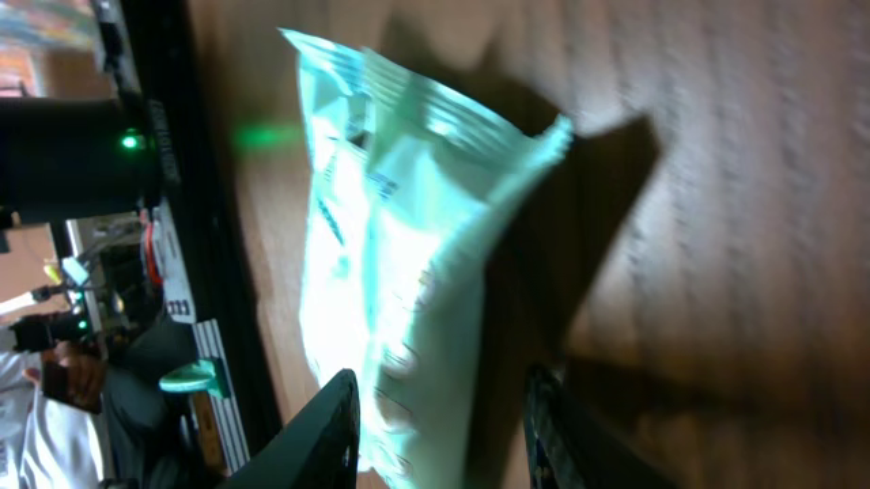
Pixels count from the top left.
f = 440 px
forward reach from the gripper tips to the pale green wipes pack: 11 millimetres
end effector aim correction toward the pale green wipes pack: Left by 1 millimetre, up by 49 millimetres
